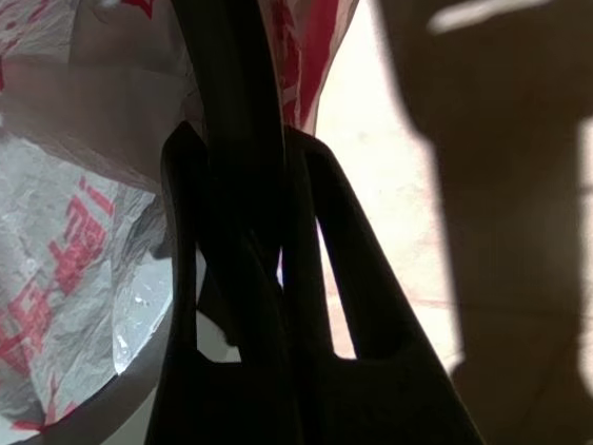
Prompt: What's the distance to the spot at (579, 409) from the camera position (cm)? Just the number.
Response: 60.2

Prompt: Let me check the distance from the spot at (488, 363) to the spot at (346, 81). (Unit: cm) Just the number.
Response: 28.0

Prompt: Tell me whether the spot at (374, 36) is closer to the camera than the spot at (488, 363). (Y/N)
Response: Y

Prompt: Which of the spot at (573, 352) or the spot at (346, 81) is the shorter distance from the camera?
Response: spot at (346, 81)

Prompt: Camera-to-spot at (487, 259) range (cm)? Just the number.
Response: 49.3

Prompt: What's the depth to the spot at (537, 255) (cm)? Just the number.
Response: 49.0

